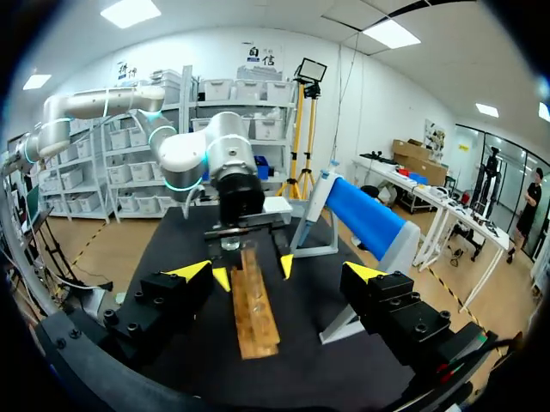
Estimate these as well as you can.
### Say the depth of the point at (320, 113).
around 2349 mm

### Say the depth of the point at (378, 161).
around 2050 mm

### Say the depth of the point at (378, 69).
around 2185 mm

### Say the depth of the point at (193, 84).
around 1730 mm

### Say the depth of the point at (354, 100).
around 2367 mm

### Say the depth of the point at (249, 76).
around 1931 mm

